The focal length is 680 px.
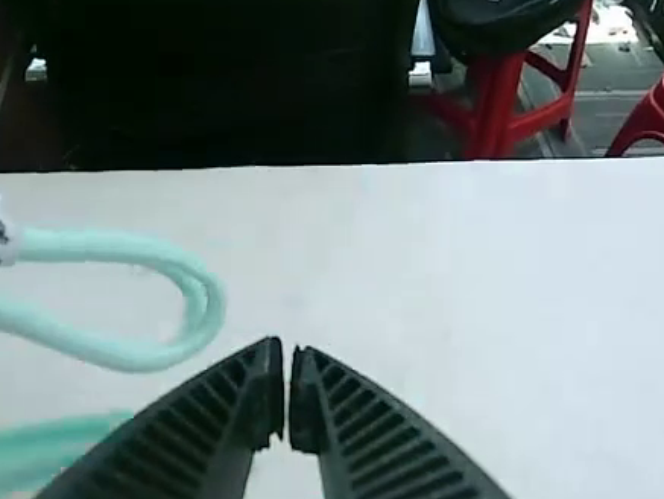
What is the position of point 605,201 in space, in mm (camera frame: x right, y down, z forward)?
(216, -38, 548)

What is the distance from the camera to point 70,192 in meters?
0.56

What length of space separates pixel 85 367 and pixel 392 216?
24.9 centimetres

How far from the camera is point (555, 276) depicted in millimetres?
496

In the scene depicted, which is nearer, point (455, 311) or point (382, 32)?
point (455, 311)

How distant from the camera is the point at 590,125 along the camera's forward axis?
1680 millimetres

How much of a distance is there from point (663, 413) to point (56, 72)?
2.243 feet

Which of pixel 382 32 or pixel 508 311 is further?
pixel 382 32

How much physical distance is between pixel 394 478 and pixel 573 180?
513 millimetres

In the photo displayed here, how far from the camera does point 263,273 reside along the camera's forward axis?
0.50m

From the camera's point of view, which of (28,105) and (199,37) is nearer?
(199,37)

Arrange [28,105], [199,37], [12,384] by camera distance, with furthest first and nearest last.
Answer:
1. [28,105]
2. [199,37]
3. [12,384]

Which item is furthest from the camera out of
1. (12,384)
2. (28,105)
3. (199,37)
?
(28,105)

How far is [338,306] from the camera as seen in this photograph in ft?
1.57

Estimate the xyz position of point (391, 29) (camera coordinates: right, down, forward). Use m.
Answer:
(0.060, -0.224, 0.701)

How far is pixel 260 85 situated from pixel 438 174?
267 mm

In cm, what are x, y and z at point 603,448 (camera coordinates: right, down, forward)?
(16.0, 11.7, 40.9)

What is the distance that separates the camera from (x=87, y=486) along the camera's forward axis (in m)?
0.09

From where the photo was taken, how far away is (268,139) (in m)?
0.79

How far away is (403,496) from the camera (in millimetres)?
92

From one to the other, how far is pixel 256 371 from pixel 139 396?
1.085 ft

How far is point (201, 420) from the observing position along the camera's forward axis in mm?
110

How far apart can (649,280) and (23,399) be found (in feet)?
1.42
